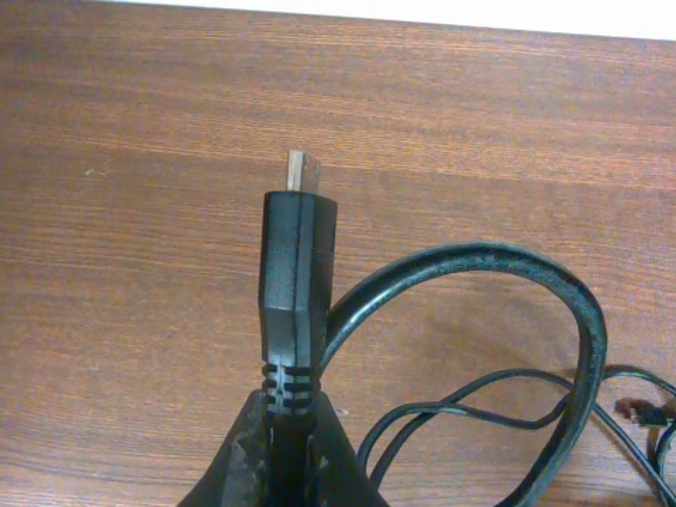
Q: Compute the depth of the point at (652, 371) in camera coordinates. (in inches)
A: About 15.3 in.
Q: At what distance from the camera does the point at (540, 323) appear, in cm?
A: About 38.9 cm.
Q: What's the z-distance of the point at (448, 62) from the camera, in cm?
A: About 43.2 cm.
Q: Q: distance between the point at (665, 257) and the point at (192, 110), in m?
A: About 0.428 m.
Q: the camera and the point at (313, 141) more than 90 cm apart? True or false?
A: False.
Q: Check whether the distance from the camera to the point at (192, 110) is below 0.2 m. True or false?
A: False.
